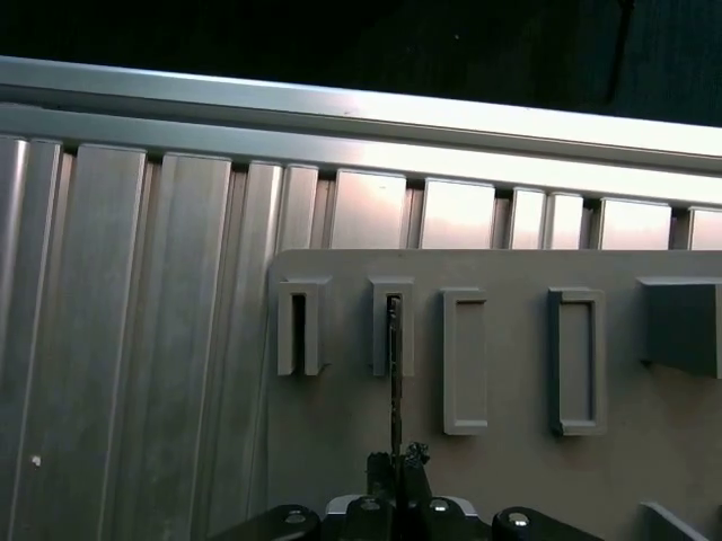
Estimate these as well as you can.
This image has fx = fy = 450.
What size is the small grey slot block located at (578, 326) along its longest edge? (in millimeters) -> It's about 59 millimeters long.
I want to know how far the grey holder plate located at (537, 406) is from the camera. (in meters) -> About 0.189 meters.
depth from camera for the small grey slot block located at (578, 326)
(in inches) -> 7.1 inches, roughly.
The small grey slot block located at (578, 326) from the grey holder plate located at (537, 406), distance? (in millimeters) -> approx 38 millimeters
